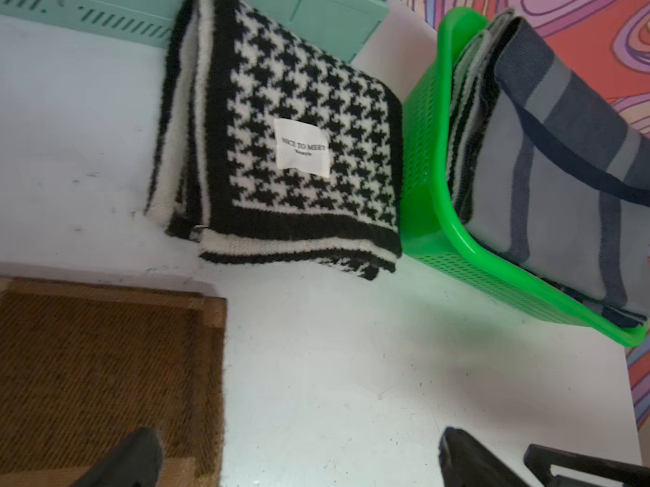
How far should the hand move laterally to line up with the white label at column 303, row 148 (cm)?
Maybe 0.6 cm right.
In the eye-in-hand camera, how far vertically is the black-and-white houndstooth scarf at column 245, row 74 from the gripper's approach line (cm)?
Jog 10.7 cm up.
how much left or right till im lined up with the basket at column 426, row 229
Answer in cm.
Just about 11.6 cm right.
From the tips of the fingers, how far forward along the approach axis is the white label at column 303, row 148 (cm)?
20.6 cm or so.
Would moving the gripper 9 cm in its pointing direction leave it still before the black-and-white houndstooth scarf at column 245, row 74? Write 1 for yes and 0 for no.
1
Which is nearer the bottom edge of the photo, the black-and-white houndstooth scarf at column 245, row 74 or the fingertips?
The fingertips are nearer the bottom of the photo than the black-and-white houndstooth scarf at column 245, row 74.
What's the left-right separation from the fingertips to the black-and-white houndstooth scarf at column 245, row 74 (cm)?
It's 3.7 cm left.
